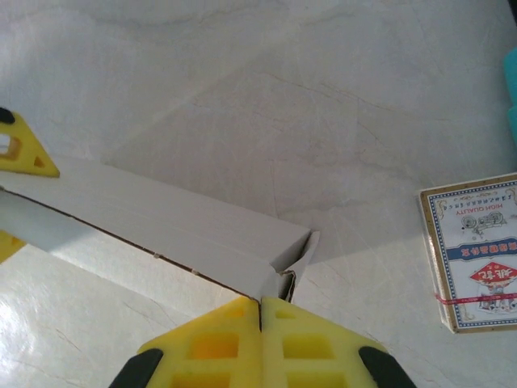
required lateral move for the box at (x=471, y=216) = Right
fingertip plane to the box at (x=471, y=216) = 9.7 cm
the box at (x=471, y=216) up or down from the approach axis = Down
